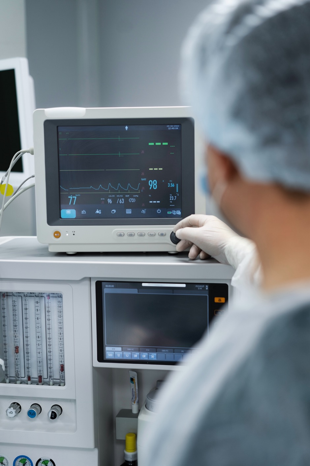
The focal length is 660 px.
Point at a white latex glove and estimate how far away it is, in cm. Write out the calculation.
Pixel: (211, 239)
Edge pixels: (174, 227), (251, 251)
Span in pixels = √((251 − 174)² + (251 − 227)²) = 81 px
True span ≈ 15.4 cm
Distance = focal length × true span / span in pixels = 660 × 15.4 / 81 = 125.5 cm
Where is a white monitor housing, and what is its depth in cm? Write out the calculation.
Pixel: (113, 178)
Edge pixels: (36, 190), (194, 164)
Span in pixels = √((194 − 36)² + (190 − 164)²) = 160 px
True span ≈ 31.5 cm
Distance = focal length × true span / span in pixels = 660 × 31.5 / 160 = 129.9 cm
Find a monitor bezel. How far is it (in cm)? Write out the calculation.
Pixel: (95, 122)
Edge pixels: (45, 175), (193, 164)
Span in pixels = √((193 − 45)² + (175 − 164)²) = 148 px
True span ≈ 29.1 cm
Distance = focal length × true span / span in pixels = 660 × 29.1 / 148 = 129.8 cm
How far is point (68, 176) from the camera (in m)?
1.30
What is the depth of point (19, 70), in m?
1.57
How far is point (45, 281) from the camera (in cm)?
129.2
